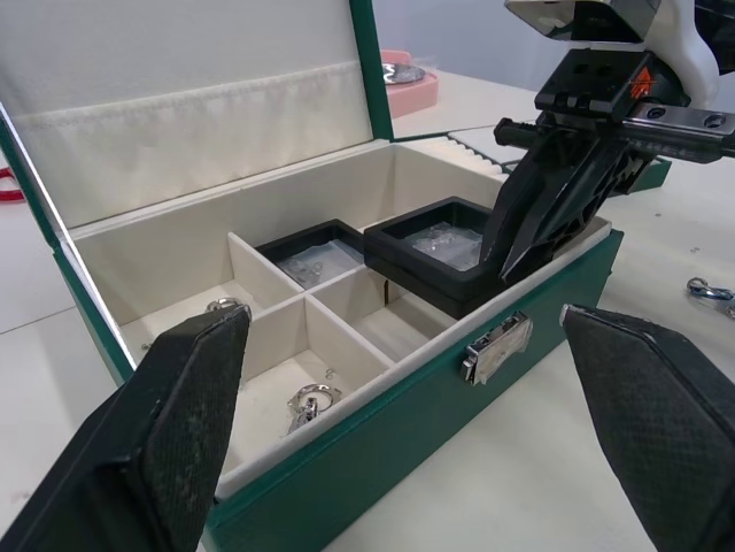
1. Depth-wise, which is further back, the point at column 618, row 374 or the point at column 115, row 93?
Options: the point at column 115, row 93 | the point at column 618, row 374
the point at column 115, row 93
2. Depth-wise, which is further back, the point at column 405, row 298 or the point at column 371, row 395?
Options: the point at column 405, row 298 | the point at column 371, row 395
the point at column 405, row 298
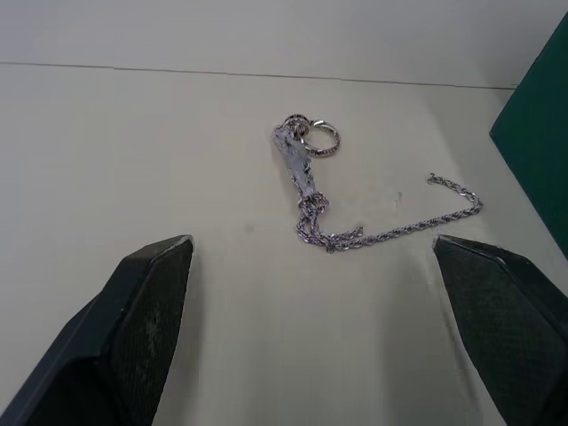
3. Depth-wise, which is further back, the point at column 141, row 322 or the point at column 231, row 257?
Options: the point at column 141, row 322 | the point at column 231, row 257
the point at column 231, row 257
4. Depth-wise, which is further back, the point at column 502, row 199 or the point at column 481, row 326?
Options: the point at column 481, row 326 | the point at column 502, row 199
the point at column 502, row 199
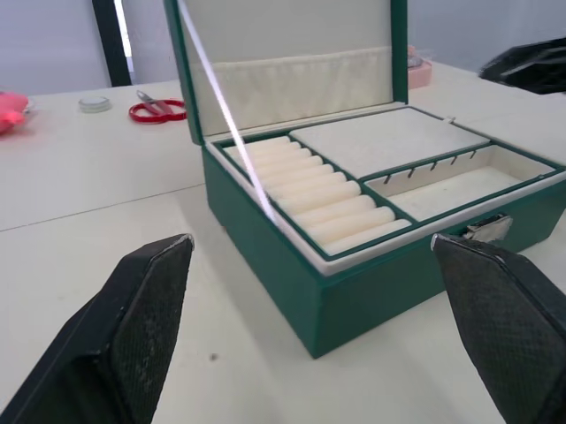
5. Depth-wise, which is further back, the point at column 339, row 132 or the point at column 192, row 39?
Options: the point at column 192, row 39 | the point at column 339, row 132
the point at column 339, row 132
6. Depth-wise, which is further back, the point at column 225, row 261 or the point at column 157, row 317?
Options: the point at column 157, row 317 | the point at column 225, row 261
the point at column 225, row 261
